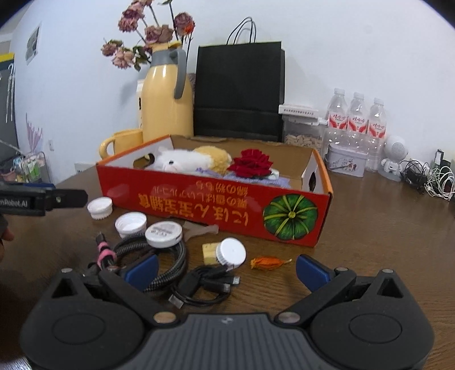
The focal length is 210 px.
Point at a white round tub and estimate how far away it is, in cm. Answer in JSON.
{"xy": [163, 233], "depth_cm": 21.4}
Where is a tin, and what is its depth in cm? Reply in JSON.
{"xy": [346, 163], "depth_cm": 47.1}
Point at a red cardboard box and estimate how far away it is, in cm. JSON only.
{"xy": [216, 207], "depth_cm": 24.4}
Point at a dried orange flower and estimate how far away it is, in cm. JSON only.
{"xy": [268, 263], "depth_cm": 19.9}
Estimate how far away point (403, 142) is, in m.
0.44
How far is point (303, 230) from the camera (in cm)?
22.2
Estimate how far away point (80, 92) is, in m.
0.84
